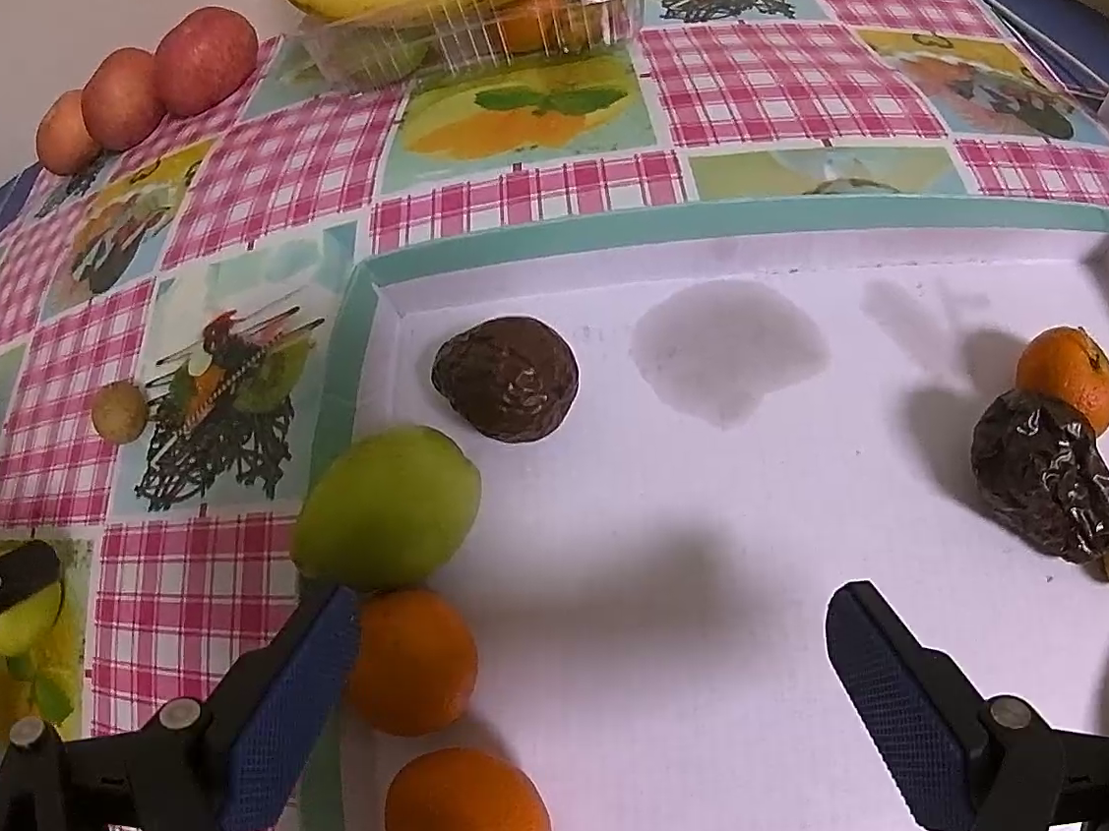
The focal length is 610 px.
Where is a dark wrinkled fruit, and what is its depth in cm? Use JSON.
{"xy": [507, 380], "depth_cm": 14.6}
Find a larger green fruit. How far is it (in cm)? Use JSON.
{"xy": [389, 509], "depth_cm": 12.6}
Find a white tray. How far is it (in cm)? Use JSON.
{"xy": [790, 827], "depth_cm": 11.5}
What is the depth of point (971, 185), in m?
0.186
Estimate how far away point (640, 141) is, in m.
0.209
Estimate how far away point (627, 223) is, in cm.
16.9
